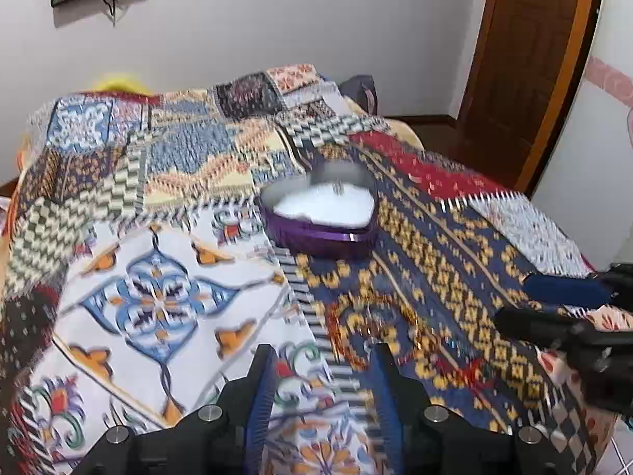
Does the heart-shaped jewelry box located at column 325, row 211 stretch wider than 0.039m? Yes.
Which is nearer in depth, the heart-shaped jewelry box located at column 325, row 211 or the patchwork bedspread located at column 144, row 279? The patchwork bedspread.
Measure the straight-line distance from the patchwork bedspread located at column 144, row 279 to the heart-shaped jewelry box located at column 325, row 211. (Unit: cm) About 15.2cm.
